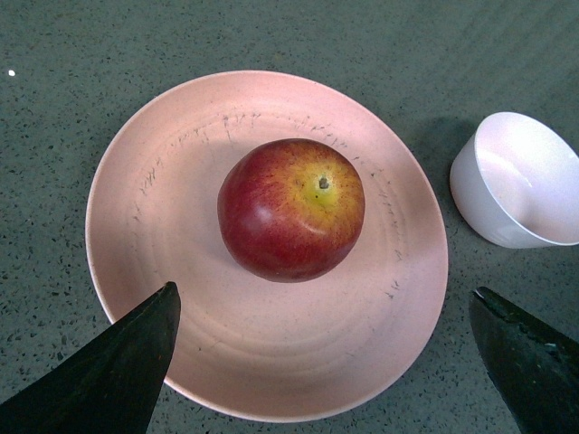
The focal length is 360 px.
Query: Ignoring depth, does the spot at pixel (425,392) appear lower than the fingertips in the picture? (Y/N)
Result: Y
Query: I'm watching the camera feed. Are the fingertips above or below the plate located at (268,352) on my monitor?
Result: above
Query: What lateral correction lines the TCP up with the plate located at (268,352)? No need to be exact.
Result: 2 cm left
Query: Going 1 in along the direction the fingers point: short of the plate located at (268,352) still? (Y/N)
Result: Y
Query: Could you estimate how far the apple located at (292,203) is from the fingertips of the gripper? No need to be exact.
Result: 7 cm
